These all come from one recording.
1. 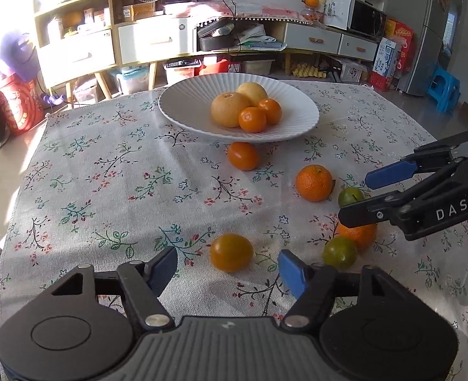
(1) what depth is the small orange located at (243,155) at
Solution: 246 mm
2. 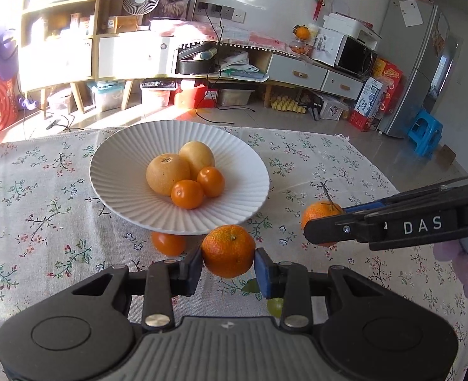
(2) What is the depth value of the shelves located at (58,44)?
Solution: 656 mm
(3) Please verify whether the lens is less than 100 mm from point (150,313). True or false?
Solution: true
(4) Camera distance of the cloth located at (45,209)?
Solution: 207 mm
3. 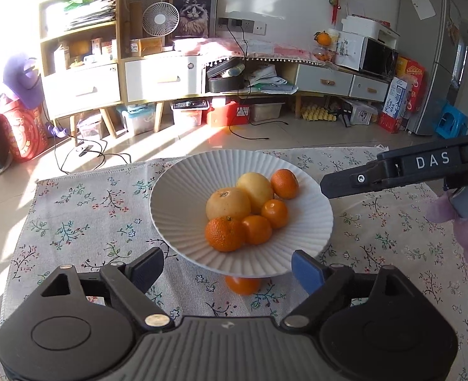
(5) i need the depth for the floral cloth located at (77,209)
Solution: 269 mm
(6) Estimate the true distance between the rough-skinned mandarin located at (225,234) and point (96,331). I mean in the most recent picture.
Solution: 171 mm
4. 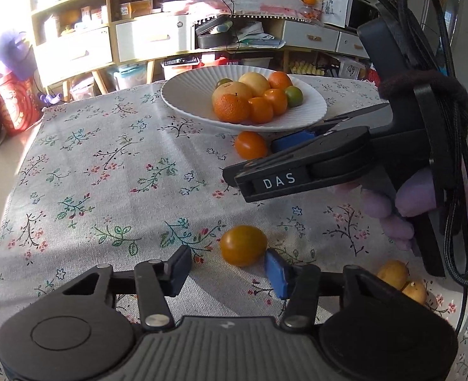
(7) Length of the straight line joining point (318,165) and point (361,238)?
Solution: 109 mm
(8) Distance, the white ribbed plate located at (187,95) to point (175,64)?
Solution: 968 mm
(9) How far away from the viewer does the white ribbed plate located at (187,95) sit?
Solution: 291 mm
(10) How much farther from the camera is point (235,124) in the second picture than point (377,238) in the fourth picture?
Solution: 1006 mm
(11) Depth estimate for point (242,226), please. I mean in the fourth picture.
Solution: 159 mm
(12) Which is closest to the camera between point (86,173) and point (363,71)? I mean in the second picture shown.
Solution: point (86,173)
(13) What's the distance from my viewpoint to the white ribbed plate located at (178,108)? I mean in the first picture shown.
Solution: 290 mm
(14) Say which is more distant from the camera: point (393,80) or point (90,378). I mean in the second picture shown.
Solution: point (393,80)
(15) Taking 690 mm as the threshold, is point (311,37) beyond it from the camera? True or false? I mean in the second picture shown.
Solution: true
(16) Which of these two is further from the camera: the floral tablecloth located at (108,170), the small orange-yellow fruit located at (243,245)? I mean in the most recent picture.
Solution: the floral tablecloth
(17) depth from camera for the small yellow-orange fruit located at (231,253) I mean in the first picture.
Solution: 163 mm
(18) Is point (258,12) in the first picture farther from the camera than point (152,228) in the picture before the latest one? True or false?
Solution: true
